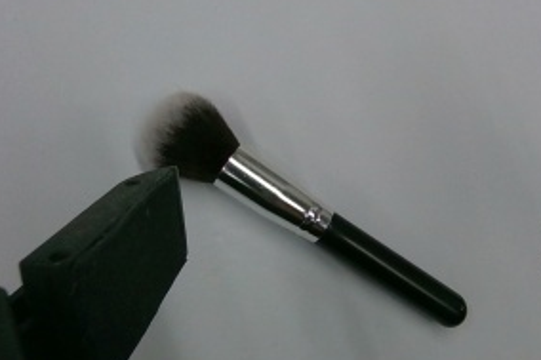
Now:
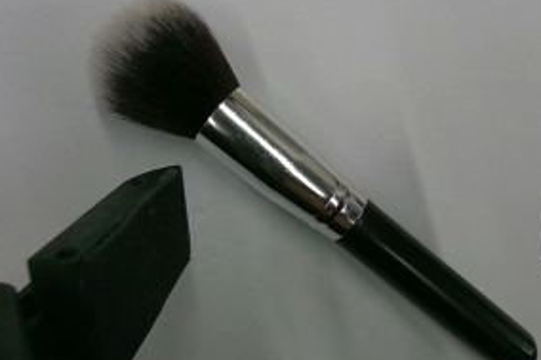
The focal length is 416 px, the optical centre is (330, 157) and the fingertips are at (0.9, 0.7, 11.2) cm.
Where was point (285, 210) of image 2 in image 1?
[278, 225]
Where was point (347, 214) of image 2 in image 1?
[321, 222]
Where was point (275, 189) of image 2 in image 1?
[270, 210]
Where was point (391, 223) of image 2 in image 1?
[352, 227]
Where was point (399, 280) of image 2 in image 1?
[362, 265]
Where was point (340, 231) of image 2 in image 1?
[317, 234]
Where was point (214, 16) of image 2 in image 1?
[219, 102]
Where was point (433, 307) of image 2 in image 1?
[388, 282]
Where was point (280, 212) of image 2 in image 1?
[275, 227]
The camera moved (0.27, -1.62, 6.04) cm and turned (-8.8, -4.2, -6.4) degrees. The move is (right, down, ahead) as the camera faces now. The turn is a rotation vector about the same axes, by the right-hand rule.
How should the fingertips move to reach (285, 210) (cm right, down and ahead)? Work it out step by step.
Same point in image 1: (278, 225)
Lens distortion: small
Corrected for the turn = (278, 225) rotated by (8.8, 4.2, 6.4) degrees = (306, 156)
Disparity in y = 156 - 210 = -54 px
Pixels from centre = 156 - 157 = -1 px
Depth = (focal length * move down - pixels from centre * move ahead) / disparity = (416 * (-1.62) - (-1) * 6.04) / (-54) = (-673.92 - (-6.04)) / (-54) = -667.88 / (-54) = 12.4 cm
Right of the camera = (x - centre x) * depth / focal length = (285 - 330) * 12.4 / 416 = -1.3 cm
Down from the camera = (y - centre y) * depth / focal length = (210 - 157) * 12.4 / 416 = 1.6 cm
From the fingertips = (right, down, depth) - fingertips = (-1.3, 1.6, 12.4) - (0.9, 0.7, 11.2) = (-2.2, 0.9, 1.2) cm
Between the fingers? maybe
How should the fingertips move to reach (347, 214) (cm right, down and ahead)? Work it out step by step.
Same point in image 1: (321, 222)
Lens distortion: small
Corrected for the turn = (321, 222) rotated by (8.8, 4.2, 6.4) degrees = (348, 158)
Disparity in y = 158 - 214 = -56 px
Pixels from centre = 158 - 157 = 1 px
Depth = (focal length * move down - pixels from centre * move ahead) / disparity = (416 * (-1.62) - 1 * 6.04) / (-56) = (-673.92 - 6.04) / (-56) = -679.96 / (-56) = 12.1 cm
Right of the camera = (x - centre x) * depth / focal length = (347 - 330) * 12.1 / 416 = 0.5 cm
Down from the camera = (y - centre y) * depth / focal length = (214 - 157) * 12.1 / 416 = 1.7 cm
From the fingertips = (right, down, depth) - fingertips = (0.5, 1.7, 12.1) - (0.9, 0.7, 11.2) = (-0.4, 1.0, 0.9) cm
Between the fingers? maybe
